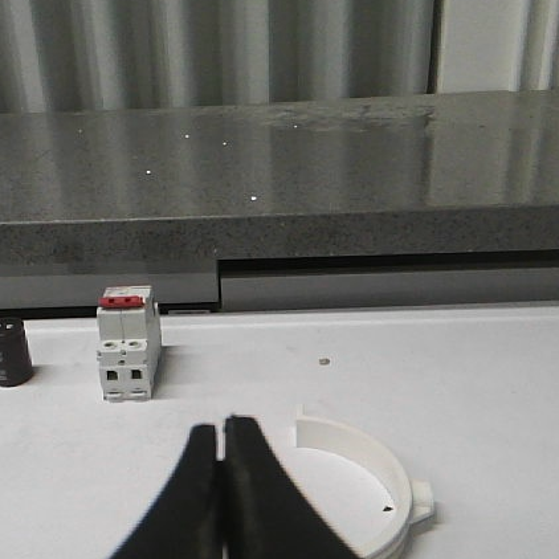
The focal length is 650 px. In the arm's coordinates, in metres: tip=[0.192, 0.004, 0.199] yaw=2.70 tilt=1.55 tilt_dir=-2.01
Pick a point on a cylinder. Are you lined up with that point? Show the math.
Cylinder: at (8, 351)
Going straight down, the gripper lands: below the picture
Error right in the picture ≈ -0.170 m
Error up in the picture ≈ 0.340 m
Picture right, in the arm's axes = (cos(yaw), sin(yaw)) = (cos(2.70), sin(2.70)) = (-0.904, 0.427)
Picture up, in the arm's axes = (-sin(yaw), cos(yaw)) = (-0.427, -0.904)
Move = error right × picture right + error up × picture up = -0.170 × (-0.904, 0.427) + 0.340 × (-0.427, -0.904) = (0.009, -0.380) m
Goal = tip + move = (0.192, 0.004) + (0.009, -0.380) = (0.201, -0.376) m
Distance to move = √(0.009² + (-0.380)²) = 0.380 m
Lined up (within 0.02 m)? 0.380 ≥ 0.02, so no
